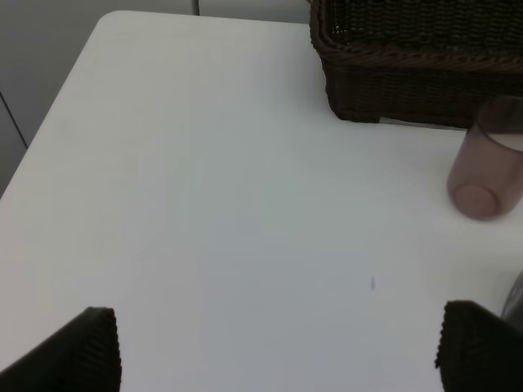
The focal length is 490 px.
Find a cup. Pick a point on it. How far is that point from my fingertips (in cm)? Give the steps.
Where the fingertips would meet: at (279, 320), depth: about 12.4 cm
Cup: at (485, 177), depth: about 41.7 cm
Ahead = object depth - fingertip depth = 41.7 - 12.4 = 29.3 cm
Right of the fingertips: about 18.0 cm
Down from the fingertips: about -4.8 cm
Total distance = sqrt(ahead^2 + right^2 + down^2) = sqrt(29.3^2 + 18.0^2 + (-4.8)^2) = 34.7 cm
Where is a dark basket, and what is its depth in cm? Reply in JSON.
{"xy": [407, 60], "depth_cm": 44.7}
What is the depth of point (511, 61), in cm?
44.2
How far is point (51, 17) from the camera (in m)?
0.68
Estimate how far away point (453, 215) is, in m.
0.46
